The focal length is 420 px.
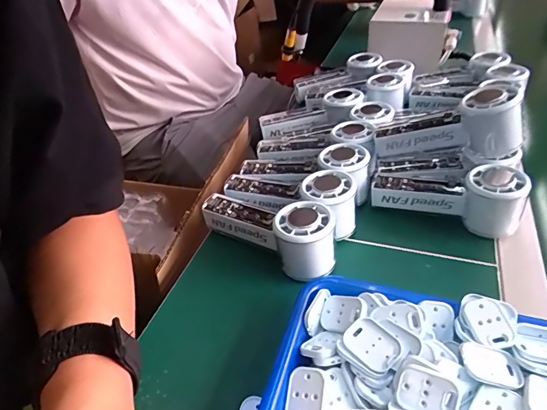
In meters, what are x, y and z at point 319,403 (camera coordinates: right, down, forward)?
(0.031, 0.136, 0.286)

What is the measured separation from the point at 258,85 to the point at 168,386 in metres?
0.945

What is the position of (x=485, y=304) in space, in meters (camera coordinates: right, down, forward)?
(0.165, 0.078, 0.325)

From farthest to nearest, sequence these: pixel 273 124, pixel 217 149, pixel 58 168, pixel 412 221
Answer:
pixel 217 149 → pixel 273 124 → pixel 412 221 → pixel 58 168

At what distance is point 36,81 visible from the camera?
220 mm

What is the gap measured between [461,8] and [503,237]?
75.1 cm

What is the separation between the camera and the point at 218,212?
0.447 m

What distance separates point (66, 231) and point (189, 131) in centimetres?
70.0

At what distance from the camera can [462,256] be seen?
16.39 inches

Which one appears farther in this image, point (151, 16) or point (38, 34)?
point (151, 16)

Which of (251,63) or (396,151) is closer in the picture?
(396,151)

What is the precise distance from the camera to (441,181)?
1.500 feet

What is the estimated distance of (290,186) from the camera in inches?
18.28

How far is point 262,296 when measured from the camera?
1.332ft

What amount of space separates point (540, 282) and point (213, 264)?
35.1 cm

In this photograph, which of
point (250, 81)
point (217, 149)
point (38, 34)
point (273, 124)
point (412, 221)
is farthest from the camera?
point (250, 81)

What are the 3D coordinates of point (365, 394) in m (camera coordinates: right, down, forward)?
(0.064, 0.132, 0.292)

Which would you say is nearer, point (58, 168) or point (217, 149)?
point (58, 168)

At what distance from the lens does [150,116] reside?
0.911 metres

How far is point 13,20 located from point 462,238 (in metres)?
0.420

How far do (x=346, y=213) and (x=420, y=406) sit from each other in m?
0.197

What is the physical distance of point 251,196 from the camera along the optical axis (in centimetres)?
46.6

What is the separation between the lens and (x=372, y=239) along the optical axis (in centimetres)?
44.7
